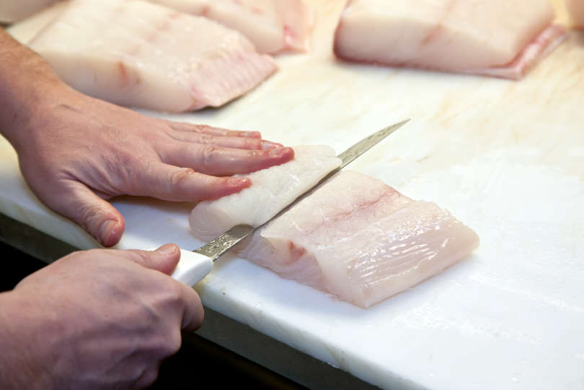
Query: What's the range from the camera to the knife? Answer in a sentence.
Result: The camera is separated from the knife by 68.3 centimetres.
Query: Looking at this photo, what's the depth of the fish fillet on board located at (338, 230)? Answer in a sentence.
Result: Measured from the camera, the fish fillet on board located at (338, 230) is 66.6 centimetres away.
